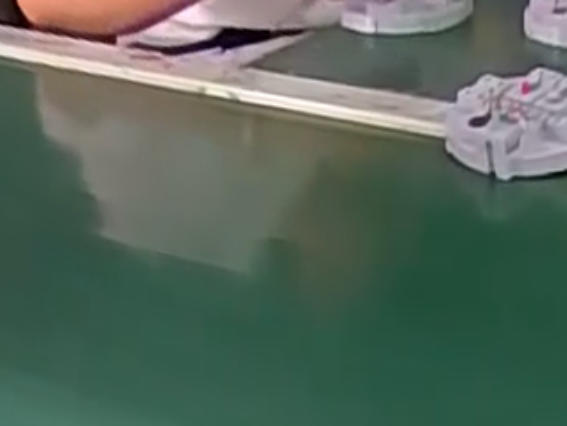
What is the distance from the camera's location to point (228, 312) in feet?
3.549

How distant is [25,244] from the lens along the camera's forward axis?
117.7 cm

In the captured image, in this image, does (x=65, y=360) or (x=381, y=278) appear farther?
(x=65, y=360)

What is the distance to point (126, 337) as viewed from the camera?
1.176 metres

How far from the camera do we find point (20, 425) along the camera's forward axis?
4.105 ft

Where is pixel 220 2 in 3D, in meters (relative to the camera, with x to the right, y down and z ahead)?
(-0.055, -0.195, 1.178)

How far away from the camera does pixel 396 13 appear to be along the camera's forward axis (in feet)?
3.489

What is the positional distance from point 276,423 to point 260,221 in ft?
0.718

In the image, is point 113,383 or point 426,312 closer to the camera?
point 426,312

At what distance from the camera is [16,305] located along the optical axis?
122.4 cm

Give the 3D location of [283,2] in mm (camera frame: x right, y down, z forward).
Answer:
(2, -188, 1121)

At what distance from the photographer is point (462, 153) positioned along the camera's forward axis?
749 millimetres

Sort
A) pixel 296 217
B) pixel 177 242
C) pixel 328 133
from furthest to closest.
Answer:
pixel 177 242 → pixel 296 217 → pixel 328 133

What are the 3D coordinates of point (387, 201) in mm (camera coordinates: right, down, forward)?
(76, -9, 894)

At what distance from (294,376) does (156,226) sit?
0.183 meters

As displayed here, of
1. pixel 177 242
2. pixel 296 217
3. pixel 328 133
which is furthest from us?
pixel 177 242

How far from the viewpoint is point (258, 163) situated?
986 mm

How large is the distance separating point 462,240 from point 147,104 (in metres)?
0.303

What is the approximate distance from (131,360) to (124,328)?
0.031 metres

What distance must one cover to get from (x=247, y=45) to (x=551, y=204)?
22.50 inches

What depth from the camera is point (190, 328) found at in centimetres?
111.4

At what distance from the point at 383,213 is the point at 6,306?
18.79 inches

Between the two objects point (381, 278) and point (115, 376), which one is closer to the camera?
point (381, 278)
